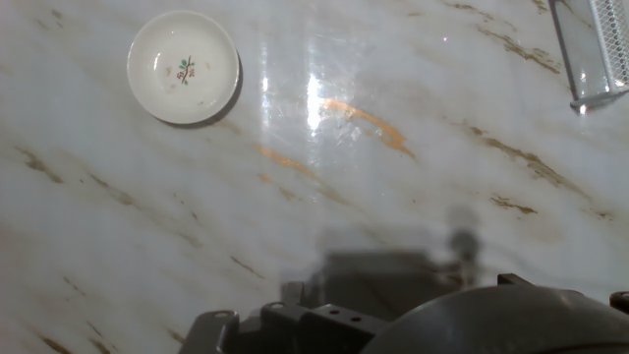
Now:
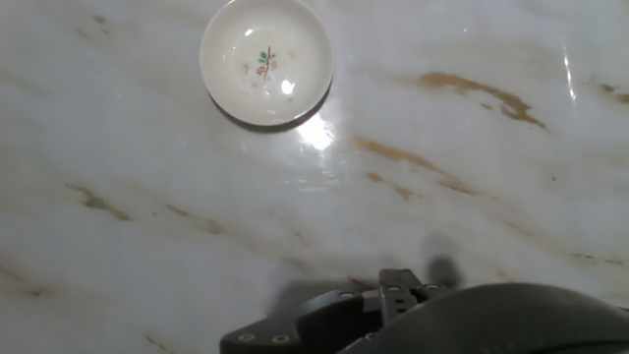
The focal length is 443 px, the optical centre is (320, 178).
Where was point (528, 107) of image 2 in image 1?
[403, 139]
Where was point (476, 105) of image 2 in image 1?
[359, 130]
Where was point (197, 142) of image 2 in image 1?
[121, 127]
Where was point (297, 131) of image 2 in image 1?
[206, 130]
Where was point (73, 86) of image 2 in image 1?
[28, 67]
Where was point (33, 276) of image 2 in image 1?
out of view
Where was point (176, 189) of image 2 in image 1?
[100, 163]
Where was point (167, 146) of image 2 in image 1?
[97, 127]
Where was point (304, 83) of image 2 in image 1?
[213, 91]
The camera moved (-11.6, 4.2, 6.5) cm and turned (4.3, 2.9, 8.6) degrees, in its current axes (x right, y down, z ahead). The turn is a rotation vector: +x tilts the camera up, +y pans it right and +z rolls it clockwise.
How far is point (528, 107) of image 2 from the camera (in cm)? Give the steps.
Match in image 1: (403, 139)
Lens distortion: small
With the camera's turn undone = (403, 139) rotated by (-4.3, -2.9, -8.6) degrees = (376, 162)
Shift in x = 376 - 528 = -152 px
Pixels from centre = 376 - 320 = 56 px
Depth = (focal length · move right - pixels from centre · move ahead) / shift = (443 · (-11.6) - 56 · 6.5) / (-152) = (-5138.8 - 364) / (-152) = -5502.8 / (-152) = 36.2 cm
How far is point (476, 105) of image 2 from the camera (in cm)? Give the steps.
Match in image 1: (359, 130)
Lens distortion: small
With the camera's turn undone = (359, 130) rotated by (-4.3, -2.9, -8.6) degrees = (331, 160)
Shift in x = 331 - 476 = -145 px
Pixels from centre = 331 - 320 = 11 px
Depth = (focal length · move right - pixels from centre · move ahead) / shift = (443 · (-11.6) - 11 · 6.5) / (-145) = (-5138.8 - 71.5) / (-145) = -5210.3 / (-145) = 35.9 cm
